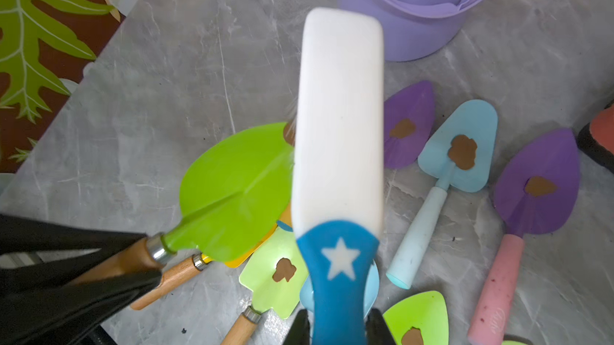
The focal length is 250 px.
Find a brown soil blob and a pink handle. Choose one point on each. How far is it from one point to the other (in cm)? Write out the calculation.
Brown soil blob: pixel (462, 152), depth ≈ 27.2 cm
Pink handle: pixel (487, 329), depth ≈ 20.8 cm
Difference in the image plane ≈ 14.7 cm
Depth difference = 27.2 - 20.8 = 6.4 cm
Straight-line distance = √(difference in the image plane² + depth difference²) = √(14.7² + 6.4²) = 16.0 cm
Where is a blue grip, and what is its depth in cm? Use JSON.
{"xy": [337, 247], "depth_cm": 8.1}
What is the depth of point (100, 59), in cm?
43.3
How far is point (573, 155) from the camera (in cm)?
24.2
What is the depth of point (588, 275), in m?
0.23
